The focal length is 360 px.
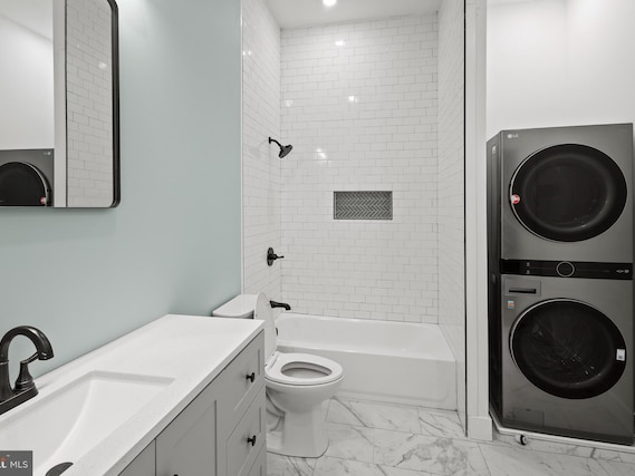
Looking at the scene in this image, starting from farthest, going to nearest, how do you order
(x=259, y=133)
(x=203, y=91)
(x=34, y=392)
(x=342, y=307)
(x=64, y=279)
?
(x=342, y=307) > (x=259, y=133) > (x=203, y=91) > (x=64, y=279) > (x=34, y=392)

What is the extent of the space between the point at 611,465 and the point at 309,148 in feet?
9.92

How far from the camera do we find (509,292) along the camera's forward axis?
7.31ft

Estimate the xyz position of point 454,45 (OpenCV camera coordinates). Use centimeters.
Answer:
(93, -131, 248)

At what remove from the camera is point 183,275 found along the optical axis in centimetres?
177

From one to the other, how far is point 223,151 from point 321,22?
193cm

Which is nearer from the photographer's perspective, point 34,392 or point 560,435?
point 34,392

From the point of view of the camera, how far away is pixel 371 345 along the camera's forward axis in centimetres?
327

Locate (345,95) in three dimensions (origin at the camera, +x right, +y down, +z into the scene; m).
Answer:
(0.25, -1.32, 3.35)

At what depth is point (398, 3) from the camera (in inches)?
119

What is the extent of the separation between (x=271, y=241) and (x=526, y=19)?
2722 mm

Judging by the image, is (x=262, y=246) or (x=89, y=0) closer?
(x=89, y=0)

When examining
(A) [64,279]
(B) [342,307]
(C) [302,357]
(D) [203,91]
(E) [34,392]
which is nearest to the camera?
(E) [34,392]

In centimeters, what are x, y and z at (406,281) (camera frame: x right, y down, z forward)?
(80, 39, 330)

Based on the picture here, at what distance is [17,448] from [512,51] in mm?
3610

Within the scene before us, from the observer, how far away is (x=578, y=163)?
211 cm

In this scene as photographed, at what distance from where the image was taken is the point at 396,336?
3223 mm

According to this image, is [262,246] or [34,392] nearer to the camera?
[34,392]

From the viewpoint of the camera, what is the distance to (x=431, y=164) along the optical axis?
3.22 metres

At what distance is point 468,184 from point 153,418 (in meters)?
2.06

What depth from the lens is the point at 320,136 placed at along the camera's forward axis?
11.2 ft

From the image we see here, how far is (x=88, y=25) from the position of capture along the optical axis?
3.95 ft

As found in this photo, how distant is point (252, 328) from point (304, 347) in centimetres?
137
